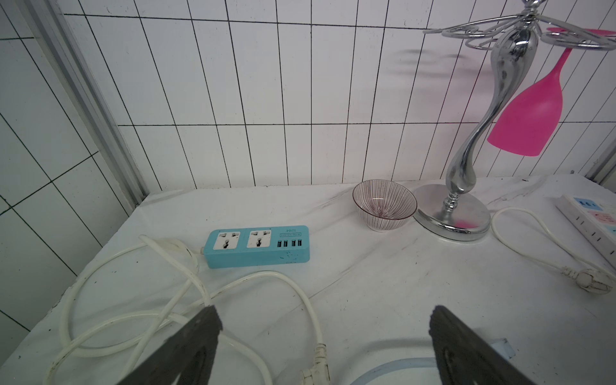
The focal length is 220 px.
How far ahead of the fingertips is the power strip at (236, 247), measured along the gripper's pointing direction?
~0.188m

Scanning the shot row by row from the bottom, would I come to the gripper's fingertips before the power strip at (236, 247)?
yes

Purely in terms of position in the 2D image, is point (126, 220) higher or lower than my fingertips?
higher

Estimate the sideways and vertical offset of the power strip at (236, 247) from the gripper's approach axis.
0.121m left, 0.123m down

